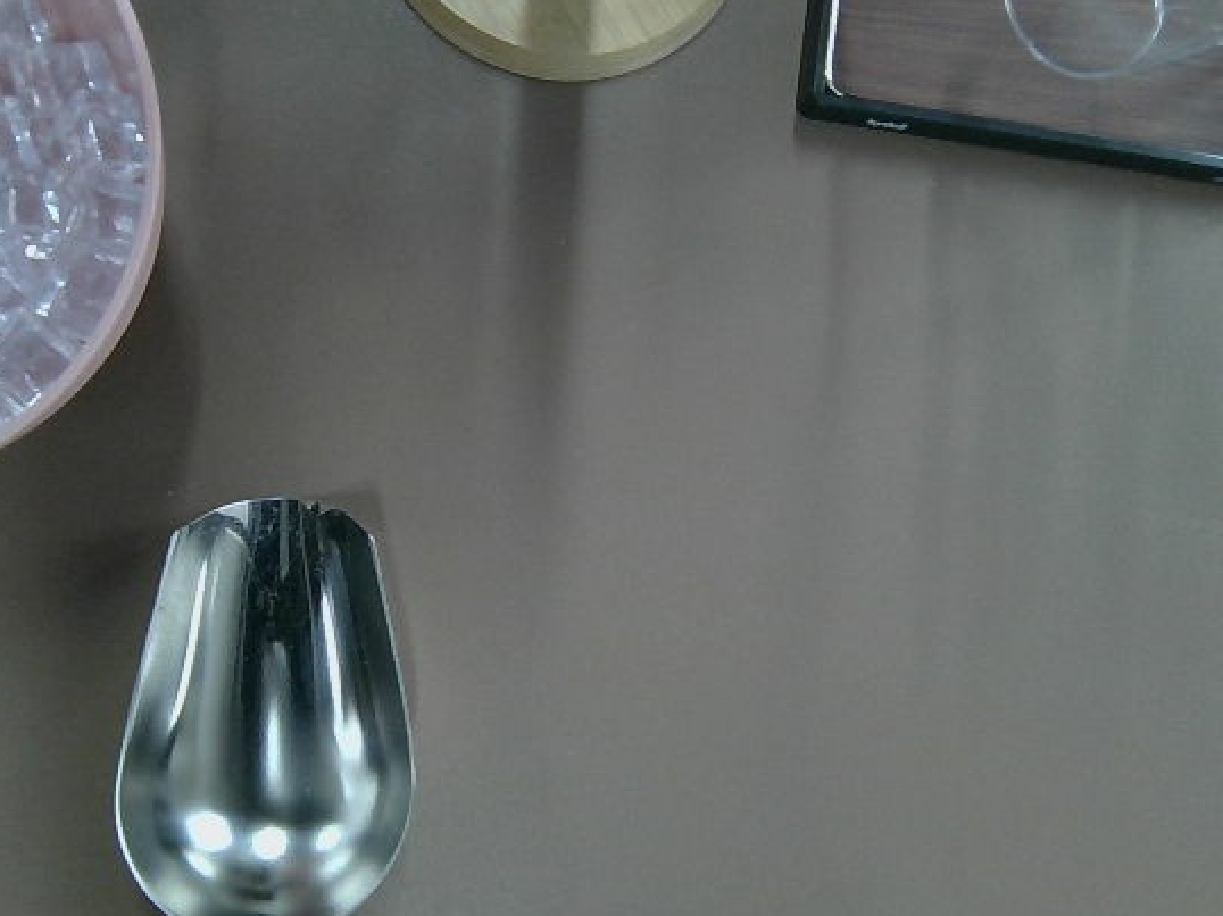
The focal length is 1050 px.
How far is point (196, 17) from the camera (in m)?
0.38
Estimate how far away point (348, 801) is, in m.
0.36
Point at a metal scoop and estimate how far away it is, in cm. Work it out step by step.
Pixel: (271, 730)
Opposite edges: (124, 743), (410, 798)
Apparent span = sqrt((410 - 124)**2 + (798 - 743)**2) = 291 px
Physical span ~ 9.6 cm
Distance = focal length * physical span / apparent span = 1050 * 9.6 / 291 = 34.6 cm
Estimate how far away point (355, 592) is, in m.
0.37
